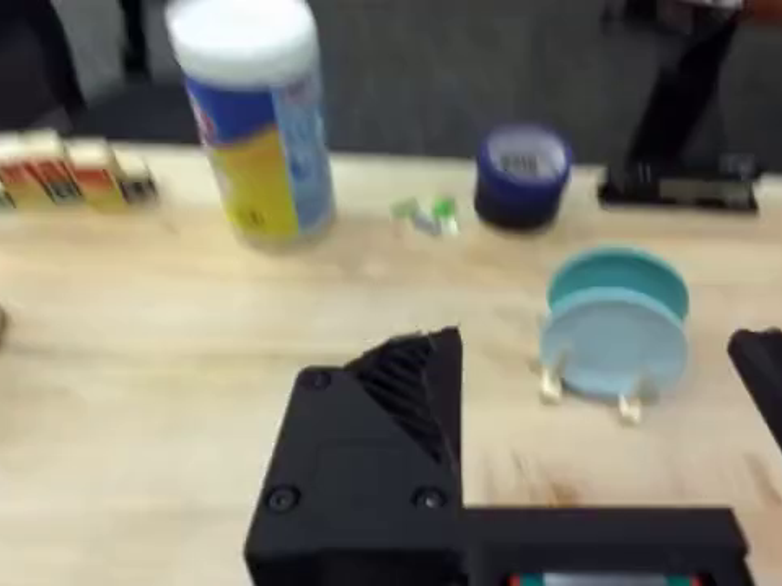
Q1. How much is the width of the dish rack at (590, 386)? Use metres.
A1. 0.111 metres

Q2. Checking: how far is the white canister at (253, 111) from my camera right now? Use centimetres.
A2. 46.3 centimetres

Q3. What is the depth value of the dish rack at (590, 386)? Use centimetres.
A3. 50.7 centimetres

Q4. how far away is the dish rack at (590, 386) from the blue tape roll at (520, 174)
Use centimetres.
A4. 21.8 centimetres

